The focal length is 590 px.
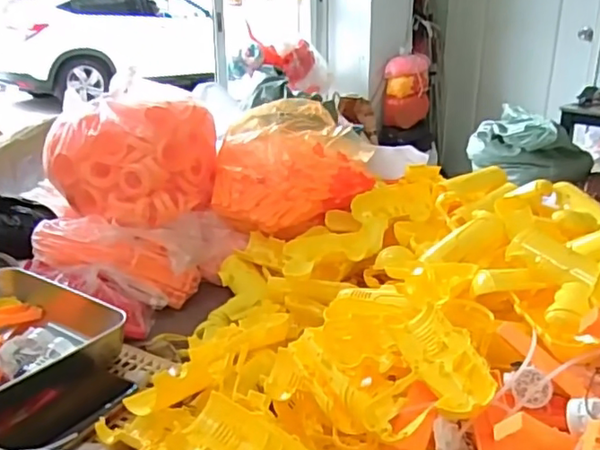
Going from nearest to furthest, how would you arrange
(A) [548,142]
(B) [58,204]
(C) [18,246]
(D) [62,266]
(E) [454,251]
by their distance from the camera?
1. (E) [454,251]
2. (D) [62,266]
3. (C) [18,246]
4. (B) [58,204]
5. (A) [548,142]

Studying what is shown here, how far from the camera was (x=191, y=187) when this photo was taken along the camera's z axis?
1046 mm

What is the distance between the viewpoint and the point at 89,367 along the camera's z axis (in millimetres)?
710

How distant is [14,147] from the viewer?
1.869m

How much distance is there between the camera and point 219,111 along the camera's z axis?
5.833ft

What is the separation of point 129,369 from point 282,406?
209 millimetres

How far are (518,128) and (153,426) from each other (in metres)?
1.958

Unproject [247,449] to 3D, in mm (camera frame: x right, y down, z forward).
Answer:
(-48, 207, 539)

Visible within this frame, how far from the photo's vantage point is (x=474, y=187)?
3.199 ft

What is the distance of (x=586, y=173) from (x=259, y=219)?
1748 mm

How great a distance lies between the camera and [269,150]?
1020 millimetres

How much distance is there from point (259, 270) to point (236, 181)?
15.7 centimetres

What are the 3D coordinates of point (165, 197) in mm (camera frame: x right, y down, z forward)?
(-232, -47, 1010)

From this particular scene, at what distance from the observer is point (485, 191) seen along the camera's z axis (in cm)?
97.7

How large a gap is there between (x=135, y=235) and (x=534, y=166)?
5.867 feet

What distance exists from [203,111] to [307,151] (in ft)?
0.763

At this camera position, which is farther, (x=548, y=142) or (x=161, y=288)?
(x=548, y=142)

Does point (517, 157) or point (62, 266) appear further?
point (517, 157)

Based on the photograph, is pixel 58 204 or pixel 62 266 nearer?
pixel 62 266

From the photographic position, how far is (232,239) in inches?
40.23

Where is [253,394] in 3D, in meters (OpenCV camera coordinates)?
(-0.046, 0.169, 0.582)

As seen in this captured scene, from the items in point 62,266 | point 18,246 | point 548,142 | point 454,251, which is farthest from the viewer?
point 548,142

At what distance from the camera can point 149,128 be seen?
991 millimetres
